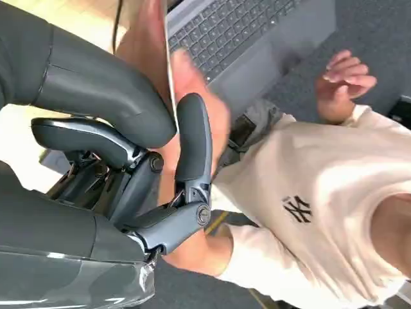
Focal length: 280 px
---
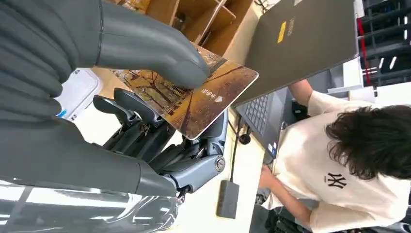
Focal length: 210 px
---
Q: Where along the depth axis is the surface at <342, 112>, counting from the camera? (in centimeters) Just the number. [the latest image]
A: 81.5
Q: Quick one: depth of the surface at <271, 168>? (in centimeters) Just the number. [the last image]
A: 92.3
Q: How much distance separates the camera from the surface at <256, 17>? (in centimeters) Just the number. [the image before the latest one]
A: 47.7
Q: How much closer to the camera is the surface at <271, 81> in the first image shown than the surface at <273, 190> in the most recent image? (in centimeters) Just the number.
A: 33.1
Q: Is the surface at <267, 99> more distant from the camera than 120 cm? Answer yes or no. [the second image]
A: No
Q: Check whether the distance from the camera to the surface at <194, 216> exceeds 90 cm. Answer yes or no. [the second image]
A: No
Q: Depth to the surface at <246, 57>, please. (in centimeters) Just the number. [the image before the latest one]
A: 50.3
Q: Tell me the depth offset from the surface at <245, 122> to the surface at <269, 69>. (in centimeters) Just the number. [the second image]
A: -7.0
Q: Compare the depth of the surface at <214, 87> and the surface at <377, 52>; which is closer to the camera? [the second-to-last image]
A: surface at <214, 87>
